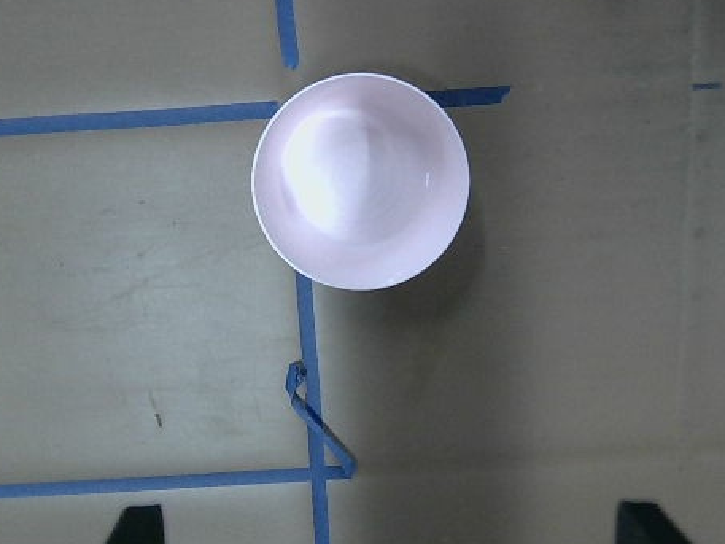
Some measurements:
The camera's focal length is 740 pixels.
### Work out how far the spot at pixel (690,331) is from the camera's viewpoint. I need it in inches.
Roughly 18.6 in.

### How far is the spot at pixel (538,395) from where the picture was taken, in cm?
Looks like 48.2 cm.

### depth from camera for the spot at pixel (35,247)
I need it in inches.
I'd estimate 17.7 in.

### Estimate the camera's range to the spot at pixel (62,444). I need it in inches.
The depth is 19.0 in.

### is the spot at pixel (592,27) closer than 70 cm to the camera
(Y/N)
Y

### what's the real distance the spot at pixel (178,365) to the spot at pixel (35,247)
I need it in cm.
It comes to 11.5 cm.

